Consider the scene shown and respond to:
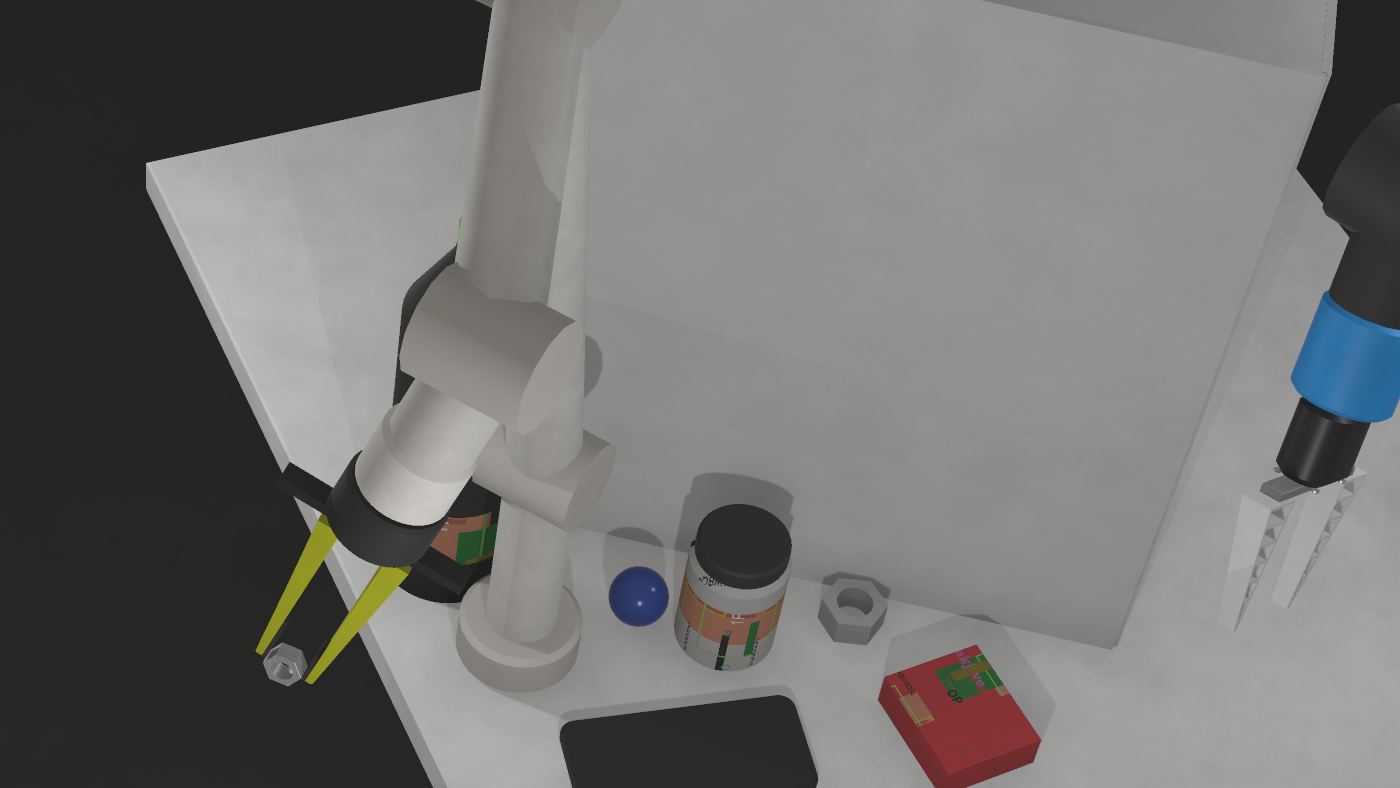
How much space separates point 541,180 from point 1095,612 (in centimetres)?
73.8

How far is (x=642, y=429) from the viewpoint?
2133 millimetres

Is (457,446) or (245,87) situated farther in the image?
(245,87)

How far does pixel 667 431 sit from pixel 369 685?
0.969 meters

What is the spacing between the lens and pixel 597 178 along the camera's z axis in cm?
197.7

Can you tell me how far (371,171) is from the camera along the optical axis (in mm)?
2415

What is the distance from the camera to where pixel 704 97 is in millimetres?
1913

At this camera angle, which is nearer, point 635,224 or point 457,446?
point 457,446

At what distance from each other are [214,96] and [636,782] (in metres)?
1.613

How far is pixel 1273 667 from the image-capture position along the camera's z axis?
2.216 meters

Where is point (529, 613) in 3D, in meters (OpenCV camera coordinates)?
(-0.108, 0.139, 2.080)

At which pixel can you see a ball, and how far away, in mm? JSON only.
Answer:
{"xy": [638, 596], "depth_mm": 2139}

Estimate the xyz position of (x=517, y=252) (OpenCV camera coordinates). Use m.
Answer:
(-0.087, -0.067, 1.565)

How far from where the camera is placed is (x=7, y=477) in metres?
3.129

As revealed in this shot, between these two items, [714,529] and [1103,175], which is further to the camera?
[714,529]

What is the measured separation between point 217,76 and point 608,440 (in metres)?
1.503

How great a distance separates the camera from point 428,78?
11.715 ft

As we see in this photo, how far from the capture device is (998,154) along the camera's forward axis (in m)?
1.904
